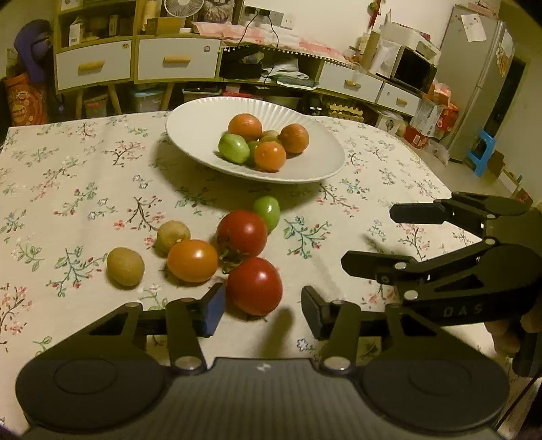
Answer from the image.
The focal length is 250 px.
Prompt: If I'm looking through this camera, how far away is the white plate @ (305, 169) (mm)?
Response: 265 millimetres

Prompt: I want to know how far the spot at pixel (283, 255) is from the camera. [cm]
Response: 20.9 centimetres

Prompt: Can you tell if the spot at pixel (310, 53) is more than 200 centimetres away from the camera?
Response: no

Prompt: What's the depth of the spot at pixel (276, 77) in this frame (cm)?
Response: 107.1 centimetres

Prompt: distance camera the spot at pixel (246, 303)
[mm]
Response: 154 millimetres

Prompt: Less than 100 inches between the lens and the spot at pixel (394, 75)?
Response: yes

